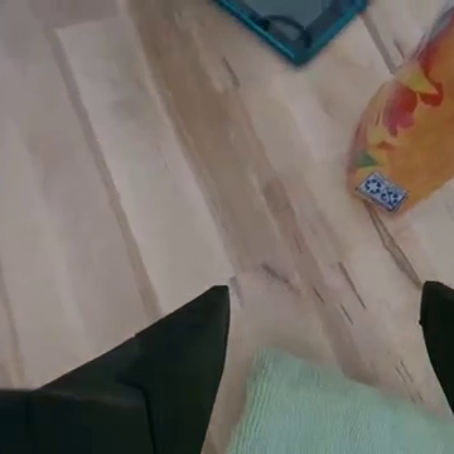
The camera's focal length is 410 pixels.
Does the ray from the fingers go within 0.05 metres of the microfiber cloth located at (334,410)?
no
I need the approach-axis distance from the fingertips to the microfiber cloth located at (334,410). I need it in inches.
about 3.4 inches
